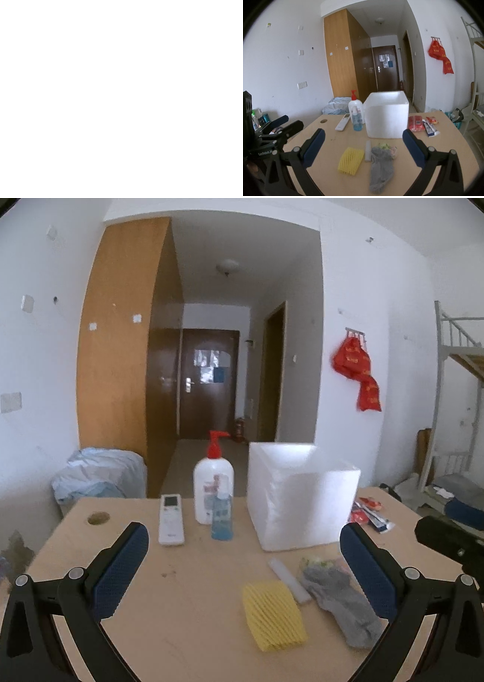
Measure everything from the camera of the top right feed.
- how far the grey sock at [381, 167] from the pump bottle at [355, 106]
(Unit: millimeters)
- about 298 millimeters
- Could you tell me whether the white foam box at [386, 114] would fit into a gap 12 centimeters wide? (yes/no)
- no
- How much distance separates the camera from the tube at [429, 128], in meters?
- about 0.342 meters
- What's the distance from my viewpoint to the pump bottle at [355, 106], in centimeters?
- about 45.0 centimeters
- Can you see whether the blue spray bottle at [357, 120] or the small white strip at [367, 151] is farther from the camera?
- the blue spray bottle
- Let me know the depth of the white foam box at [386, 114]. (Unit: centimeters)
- about 33.1 centimeters
